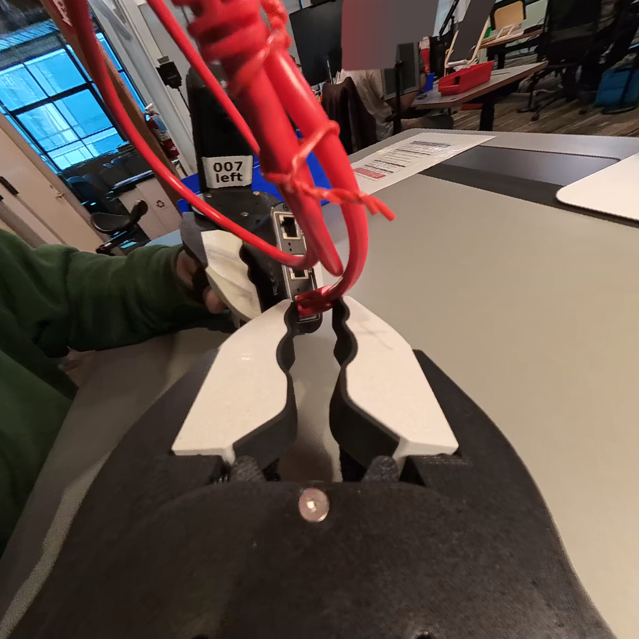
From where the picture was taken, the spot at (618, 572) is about 108 millimetres away.
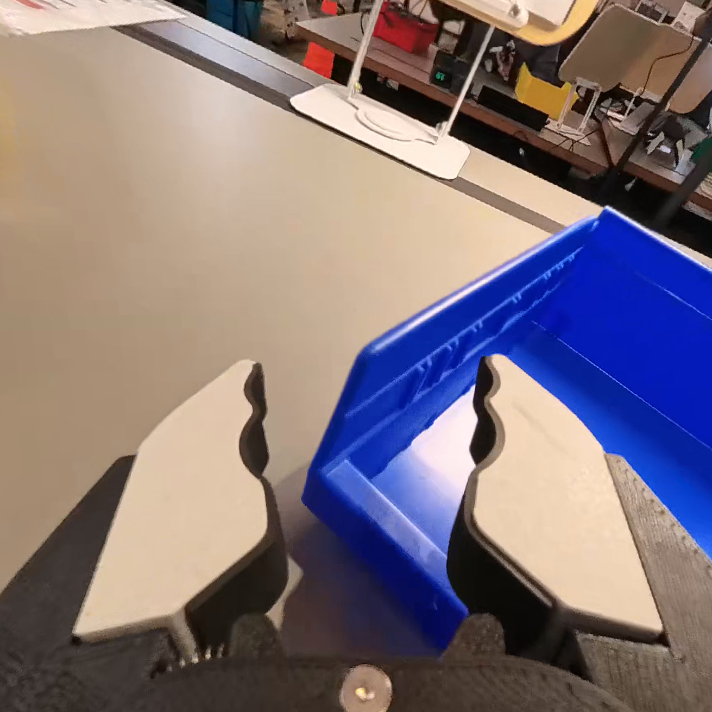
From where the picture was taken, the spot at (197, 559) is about 68 millimetres away.
